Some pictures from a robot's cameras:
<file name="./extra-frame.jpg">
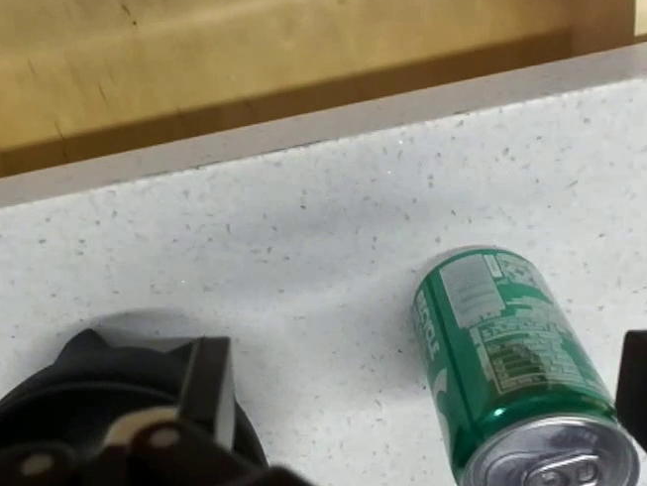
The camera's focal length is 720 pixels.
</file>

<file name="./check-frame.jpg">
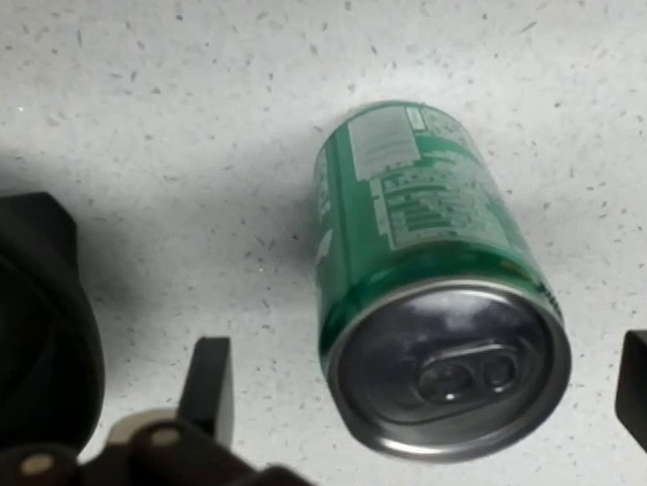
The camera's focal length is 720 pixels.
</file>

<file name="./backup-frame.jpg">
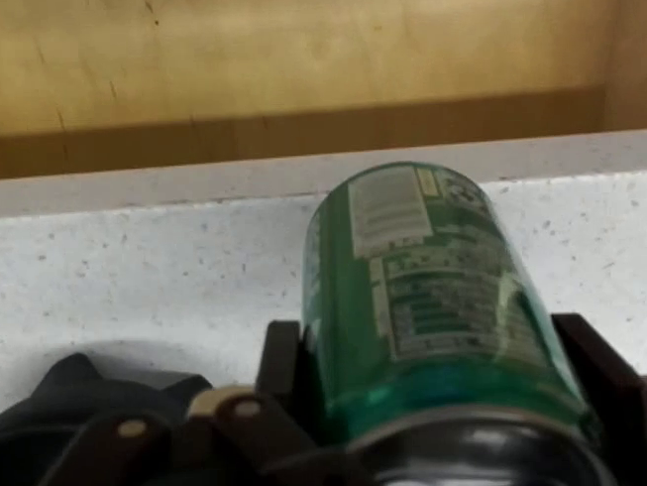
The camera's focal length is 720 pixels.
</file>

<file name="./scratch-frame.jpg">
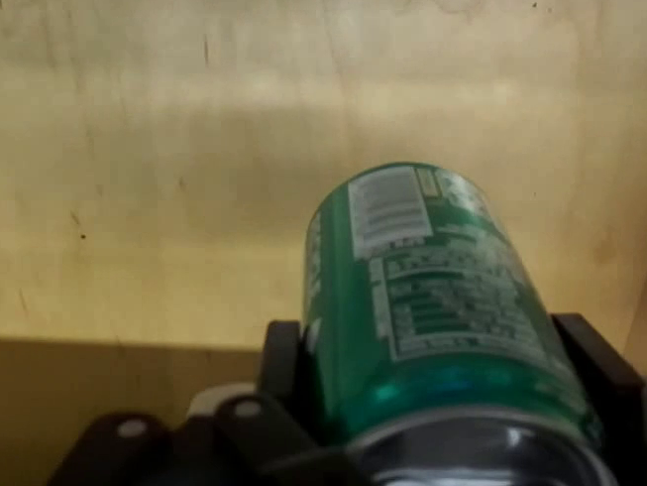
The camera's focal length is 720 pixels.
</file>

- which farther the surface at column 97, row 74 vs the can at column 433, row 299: The surface at column 97, row 74
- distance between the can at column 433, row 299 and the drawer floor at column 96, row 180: 0.187 meters
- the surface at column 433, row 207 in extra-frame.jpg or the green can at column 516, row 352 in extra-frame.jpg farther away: The surface at column 433, row 207 in extra-frame.jpg
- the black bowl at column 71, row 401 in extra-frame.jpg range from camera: 0.265 meters
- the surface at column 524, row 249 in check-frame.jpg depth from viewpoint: 0.171 meters
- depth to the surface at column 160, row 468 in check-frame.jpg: 0.103 meters
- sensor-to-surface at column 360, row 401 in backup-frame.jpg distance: 0.127 meters
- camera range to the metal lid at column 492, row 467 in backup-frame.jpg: 0.123 meters
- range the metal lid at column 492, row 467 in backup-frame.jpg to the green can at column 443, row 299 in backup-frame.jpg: 0.034 meters
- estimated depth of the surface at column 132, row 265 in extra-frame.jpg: 0.303 meters
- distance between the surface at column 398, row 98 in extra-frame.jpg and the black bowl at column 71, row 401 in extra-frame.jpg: 0.176 meters
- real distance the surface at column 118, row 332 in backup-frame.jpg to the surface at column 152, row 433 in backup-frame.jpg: 0.189 meters
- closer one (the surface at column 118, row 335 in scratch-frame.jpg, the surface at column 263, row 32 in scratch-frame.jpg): The surface at column 263, row 32 in scratch-frame.jpg
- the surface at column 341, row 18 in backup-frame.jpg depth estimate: 0.381 meters
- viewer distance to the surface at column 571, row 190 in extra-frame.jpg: 0.291 meters
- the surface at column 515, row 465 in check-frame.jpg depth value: 0.328 meters
